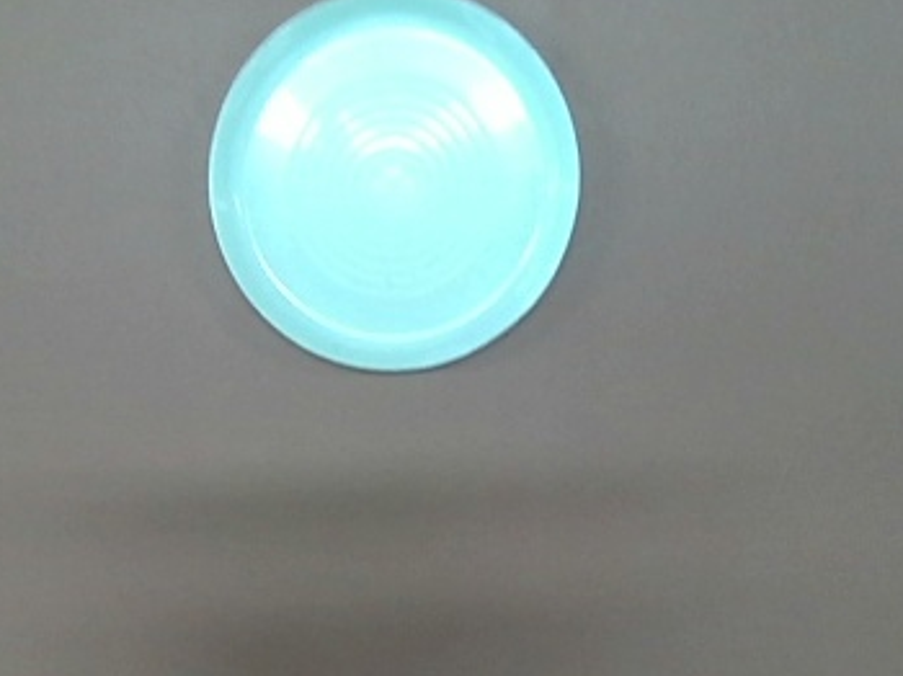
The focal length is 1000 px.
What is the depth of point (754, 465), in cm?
53.1
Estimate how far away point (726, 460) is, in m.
0.531
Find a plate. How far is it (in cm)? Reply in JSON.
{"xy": [396, 161], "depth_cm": 50.4}
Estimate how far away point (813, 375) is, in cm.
51.8
